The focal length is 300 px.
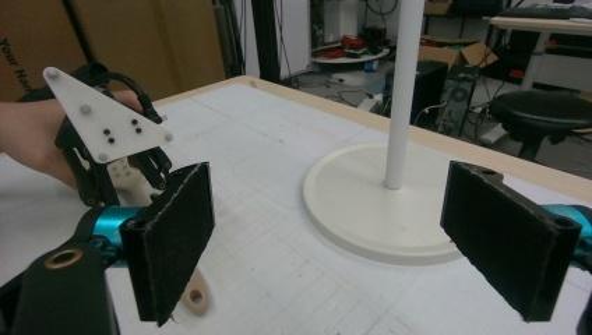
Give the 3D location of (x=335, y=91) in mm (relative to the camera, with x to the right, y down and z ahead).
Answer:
(347, -654, 2626)

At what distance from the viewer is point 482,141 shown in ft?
5.297

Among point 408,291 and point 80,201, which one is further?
point 80,201

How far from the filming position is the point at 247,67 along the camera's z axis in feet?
5.649

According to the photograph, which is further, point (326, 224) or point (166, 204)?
point (326, 224)

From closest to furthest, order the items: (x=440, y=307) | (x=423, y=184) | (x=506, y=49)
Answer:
(x=440, y=307) → (x=423, y=184) → (x=506, y=49)

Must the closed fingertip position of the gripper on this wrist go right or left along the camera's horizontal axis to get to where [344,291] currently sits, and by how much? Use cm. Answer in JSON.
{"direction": "right", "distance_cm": 3.1}

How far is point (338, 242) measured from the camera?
291 millimetres

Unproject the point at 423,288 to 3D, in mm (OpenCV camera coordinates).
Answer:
(106, 100, 249)

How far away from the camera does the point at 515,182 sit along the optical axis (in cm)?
35.6

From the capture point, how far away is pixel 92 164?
26.2 centimetres

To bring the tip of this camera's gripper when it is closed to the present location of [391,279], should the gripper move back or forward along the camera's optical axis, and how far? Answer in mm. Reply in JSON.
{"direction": "forward", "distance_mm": 145}

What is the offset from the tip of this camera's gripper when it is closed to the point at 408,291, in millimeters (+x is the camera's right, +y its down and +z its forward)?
(84, 95, 135)

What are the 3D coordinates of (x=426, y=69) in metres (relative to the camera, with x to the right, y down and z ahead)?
(0.742, -0.555, 1.713)

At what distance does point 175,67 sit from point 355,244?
175.6cm

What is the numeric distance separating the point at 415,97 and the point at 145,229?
1.789 metres

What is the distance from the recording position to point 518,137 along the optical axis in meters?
1.022

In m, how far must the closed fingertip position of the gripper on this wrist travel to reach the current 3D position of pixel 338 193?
0.234

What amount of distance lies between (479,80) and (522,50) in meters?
0.416

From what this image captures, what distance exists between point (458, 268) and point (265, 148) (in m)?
0.299

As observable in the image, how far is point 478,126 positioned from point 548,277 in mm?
2077

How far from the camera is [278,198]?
360 mm

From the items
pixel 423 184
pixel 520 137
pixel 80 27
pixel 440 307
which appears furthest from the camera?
pixel 80 27

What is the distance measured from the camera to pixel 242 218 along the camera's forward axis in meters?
0.335

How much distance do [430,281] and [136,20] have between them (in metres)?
1.761

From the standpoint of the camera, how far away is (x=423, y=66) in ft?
5.799

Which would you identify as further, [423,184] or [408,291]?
[423,184]
